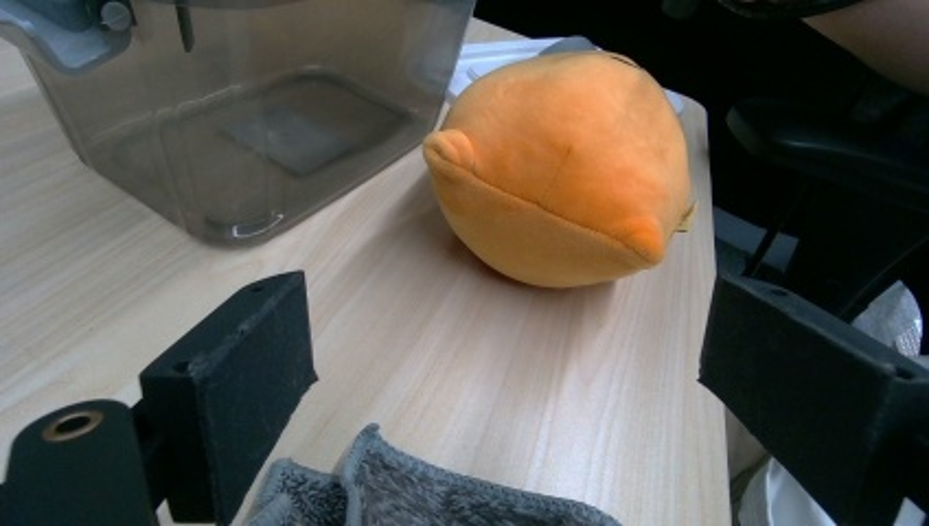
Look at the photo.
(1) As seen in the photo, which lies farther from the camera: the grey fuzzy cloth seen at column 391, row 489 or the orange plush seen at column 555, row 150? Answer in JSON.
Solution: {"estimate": "orange plush"}
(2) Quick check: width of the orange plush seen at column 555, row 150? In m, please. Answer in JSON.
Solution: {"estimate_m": 0.121}
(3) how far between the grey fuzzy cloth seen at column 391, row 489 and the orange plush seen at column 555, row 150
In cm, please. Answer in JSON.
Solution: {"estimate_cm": 14.1}
